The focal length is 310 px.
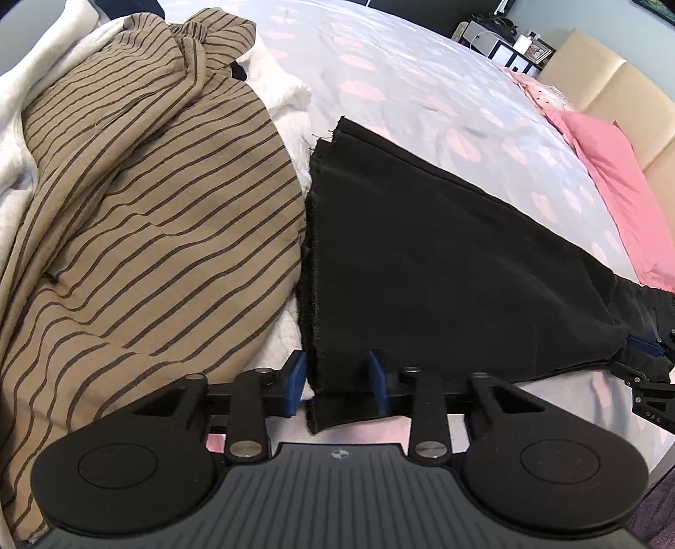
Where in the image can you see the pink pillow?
(612, 169)

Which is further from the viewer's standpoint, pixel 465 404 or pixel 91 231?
pixel 91 231

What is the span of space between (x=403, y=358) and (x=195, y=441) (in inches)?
6.16

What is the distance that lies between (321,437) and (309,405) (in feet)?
0.076

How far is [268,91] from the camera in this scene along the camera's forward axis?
9.73 inches

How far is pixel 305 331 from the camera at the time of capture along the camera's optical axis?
0.624 feet

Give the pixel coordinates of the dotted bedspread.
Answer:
(401, 72)

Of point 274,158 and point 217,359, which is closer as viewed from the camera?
point 217,359

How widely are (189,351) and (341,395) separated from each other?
0.095 m

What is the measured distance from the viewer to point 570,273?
319mm

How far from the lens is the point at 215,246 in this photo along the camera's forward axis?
158 millimetres

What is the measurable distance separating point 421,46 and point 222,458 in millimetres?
1107

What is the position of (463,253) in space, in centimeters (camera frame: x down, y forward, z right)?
(-2.5, 26.5, 11.1)

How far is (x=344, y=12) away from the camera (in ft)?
2.545

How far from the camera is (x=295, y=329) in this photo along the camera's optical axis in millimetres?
188

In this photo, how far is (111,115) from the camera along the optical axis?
0.126 meters

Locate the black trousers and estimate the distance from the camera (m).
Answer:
(443,262), 0.250 m

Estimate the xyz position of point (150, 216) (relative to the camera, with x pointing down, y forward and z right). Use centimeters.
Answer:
(-3.5, 14.5, -10.2)

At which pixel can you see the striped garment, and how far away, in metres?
(139,220), 0.137 metres

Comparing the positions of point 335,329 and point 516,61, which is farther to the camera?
point 516,61

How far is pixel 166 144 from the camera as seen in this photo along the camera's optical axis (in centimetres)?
15.8
